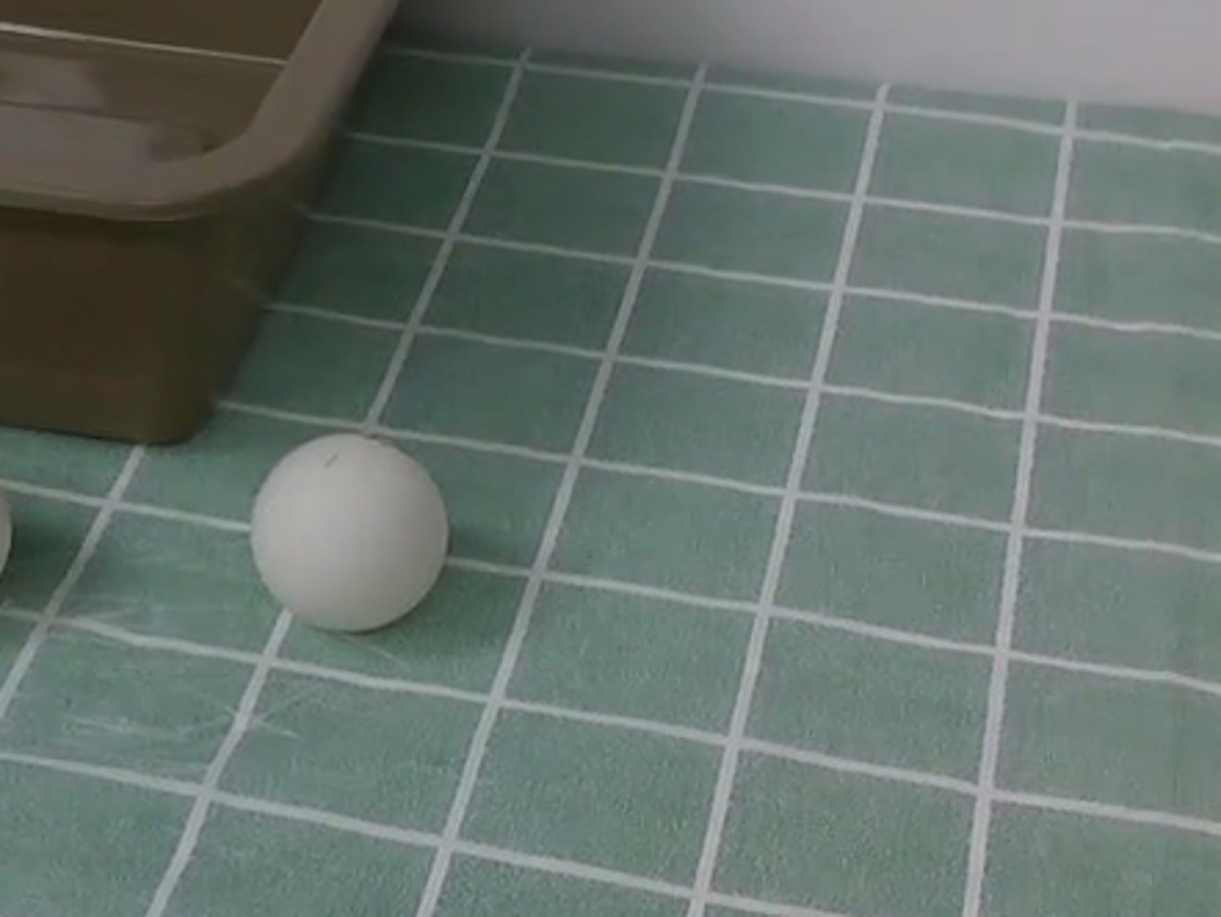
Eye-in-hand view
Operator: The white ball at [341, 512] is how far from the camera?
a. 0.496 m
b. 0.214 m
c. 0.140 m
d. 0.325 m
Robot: a.
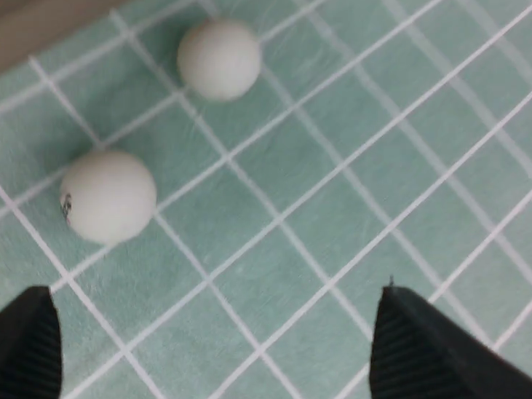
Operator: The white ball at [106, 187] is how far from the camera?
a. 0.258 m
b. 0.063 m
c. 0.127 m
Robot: a.
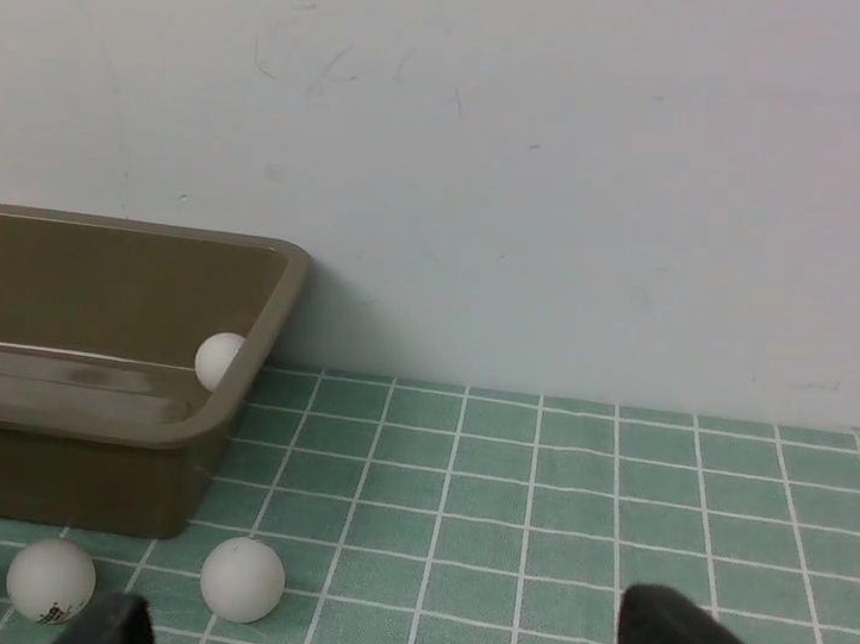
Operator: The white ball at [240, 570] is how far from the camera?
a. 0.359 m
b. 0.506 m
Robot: b.
